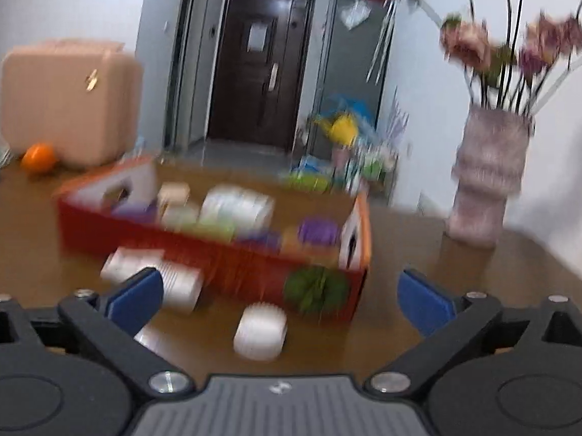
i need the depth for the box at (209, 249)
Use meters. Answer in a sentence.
That's 0.323 m.
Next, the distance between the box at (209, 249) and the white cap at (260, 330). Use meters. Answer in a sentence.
They're about 0.085 m apart.
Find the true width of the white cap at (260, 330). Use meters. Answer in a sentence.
I'd say 0.040 m.
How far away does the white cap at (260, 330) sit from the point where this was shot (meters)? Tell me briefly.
0.283 m from the camera.
